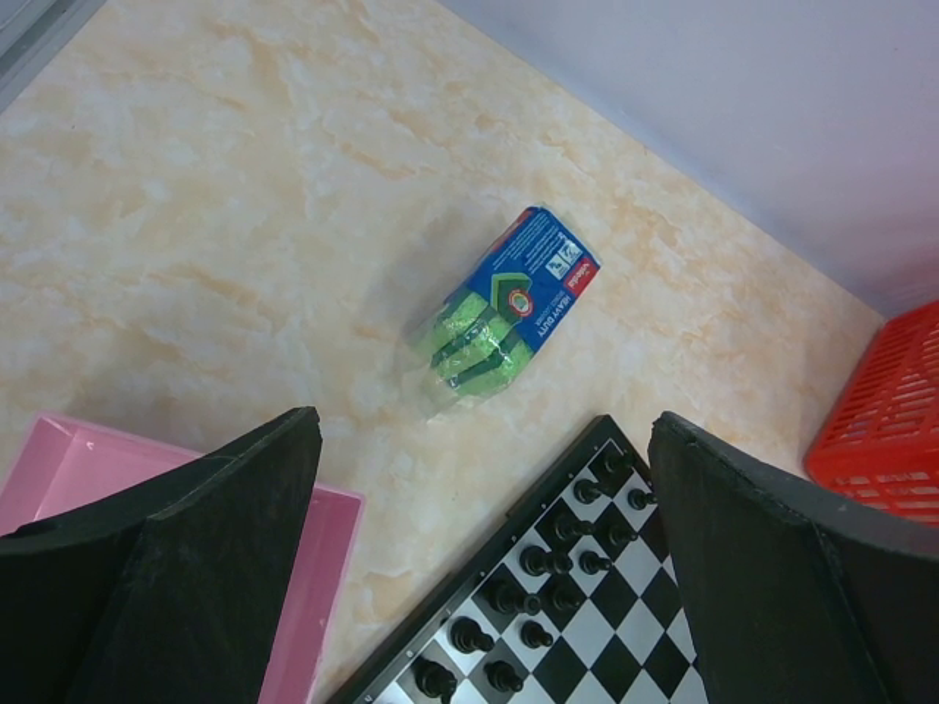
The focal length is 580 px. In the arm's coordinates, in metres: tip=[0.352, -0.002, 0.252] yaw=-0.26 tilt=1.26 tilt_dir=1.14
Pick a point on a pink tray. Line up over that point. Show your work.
Pink tray: at (74, 462)
Going straight down, the gripper lands at: (337, 490)
Error right in the picture ≈ -0.125 m
Error up in the picture ≈ 0.013 m
Picture right, in the arm's axes = (cos(yaw), sin(yaw)) = (cos(-0.26), sin(-0.26)) = (0.966, -0.257)
Picture up, in the arm's axes = (-sin(yaw), cos(yaw)) = (0.257, 0.966)
Move = error right × picture right + error up × picture up = -0.125 × (0.966, -0.257) + 0.013 × (0.257, 0.966) = (-0.117, 0.045) m
Target = tip + move = (0.352, -0.002) + (-0.117, 0.045) = (0.235, 0.043) m
Distance to move = √((-0.117)² + 0.045²) = 0.125 m
Lined up already (within 0.02 m)? 0.125 ≥ 0.02, so no
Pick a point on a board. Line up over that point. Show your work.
Board: at (608, 612)
Going straight down, the gripper lands at: (337, 490)
Error right in the picture ≈ 0.204 m
Error up in the picture ≈ -0.068 m
Picture right, in the arm's axes = (cos(yaw), sin(yaw)) = (cos(-0.26), sin(-0.26)) = (0.966, -0.257)
Picture up, in the arm's axes = (-sin(yaw), cos(yaw)) = (0.257, 0.966)
Move = error right × picture right + error up × picture up = 0.204 × (0.966, -0.257) + (-0.068) × (0.257, 0.966) = (0.180, -0.118) m
Target = tip + move = (0.352, -0.002) + (0.180, -0.118) = (0.532, -0.120) m
Distance to move = √(0.180² + (-0.118)²) = 0.215 m
Lined up already (within 0.02 m)? 0.215 ≥ 0.02, so no
